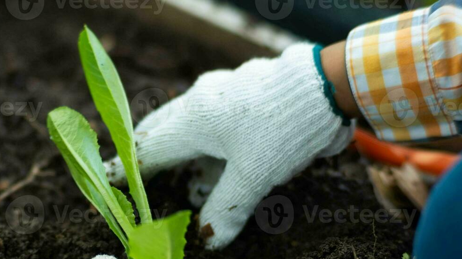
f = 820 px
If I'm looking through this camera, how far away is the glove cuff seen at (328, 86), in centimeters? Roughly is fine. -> 56
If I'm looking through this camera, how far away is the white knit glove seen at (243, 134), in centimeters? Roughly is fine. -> 57
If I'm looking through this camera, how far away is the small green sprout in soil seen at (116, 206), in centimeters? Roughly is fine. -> 54
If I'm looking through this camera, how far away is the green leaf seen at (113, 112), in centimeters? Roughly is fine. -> 54
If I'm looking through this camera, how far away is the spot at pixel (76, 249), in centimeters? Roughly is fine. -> 58
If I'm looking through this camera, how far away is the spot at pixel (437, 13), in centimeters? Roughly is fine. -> 54
